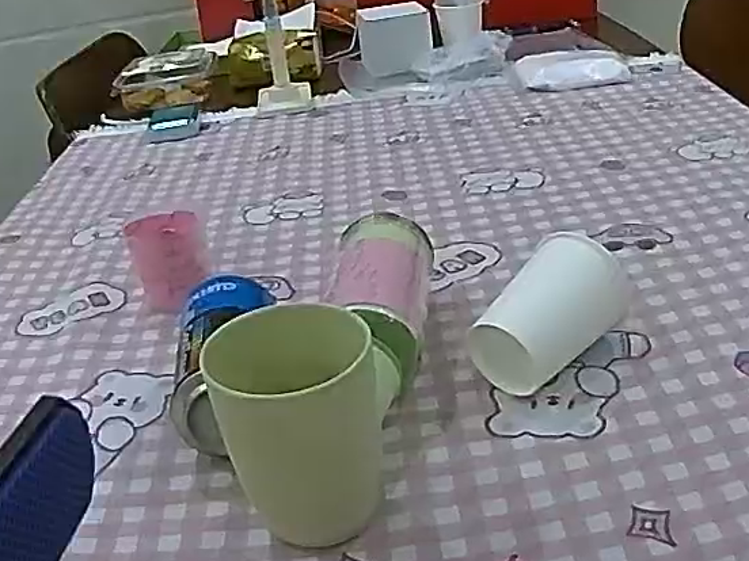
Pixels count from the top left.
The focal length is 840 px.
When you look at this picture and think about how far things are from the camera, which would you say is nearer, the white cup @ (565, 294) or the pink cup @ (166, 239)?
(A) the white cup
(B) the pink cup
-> A
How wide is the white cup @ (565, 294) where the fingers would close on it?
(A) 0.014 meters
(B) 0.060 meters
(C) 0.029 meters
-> B
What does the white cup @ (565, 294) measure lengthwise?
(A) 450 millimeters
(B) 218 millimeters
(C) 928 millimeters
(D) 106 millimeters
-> D
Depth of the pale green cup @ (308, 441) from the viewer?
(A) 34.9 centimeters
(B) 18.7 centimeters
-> A
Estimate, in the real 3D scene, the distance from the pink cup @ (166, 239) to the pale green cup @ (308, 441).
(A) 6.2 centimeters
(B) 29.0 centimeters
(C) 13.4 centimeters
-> B
